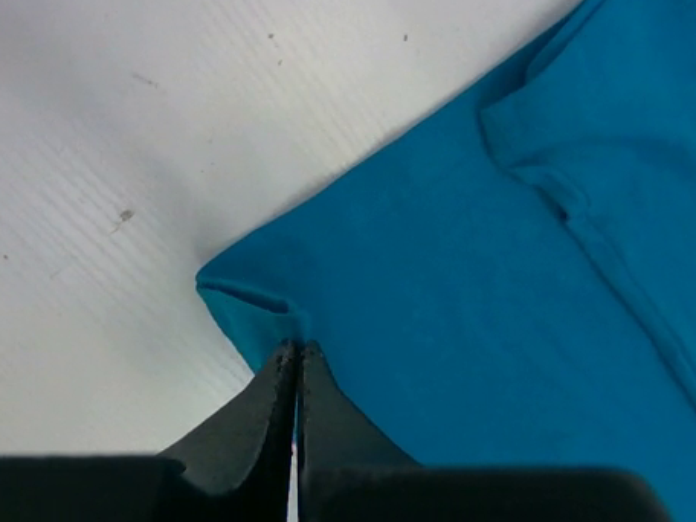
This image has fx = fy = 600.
Please estimate how far the spot at pixel [226, 48] lies from the spot at pixel [670, 275]. Report lengths in mm.
About 198 mm.

How far away does the teal cloth at [562, 310] sit from the point where this was shot, in mm?
About 248 mm.

What's the camera's distance to the spot at pixel [130, 6], in mm?
About 204 mm.

